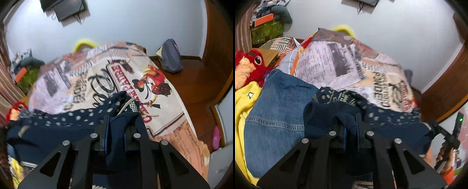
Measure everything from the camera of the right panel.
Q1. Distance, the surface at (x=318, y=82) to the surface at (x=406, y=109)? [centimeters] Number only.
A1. 45.7

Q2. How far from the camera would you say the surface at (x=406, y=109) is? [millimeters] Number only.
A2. 414

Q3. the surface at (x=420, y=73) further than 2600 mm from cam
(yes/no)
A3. no

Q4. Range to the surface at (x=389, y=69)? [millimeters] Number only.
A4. 472

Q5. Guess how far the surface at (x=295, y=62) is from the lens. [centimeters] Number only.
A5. 29.5

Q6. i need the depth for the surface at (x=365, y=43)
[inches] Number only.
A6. 44.0

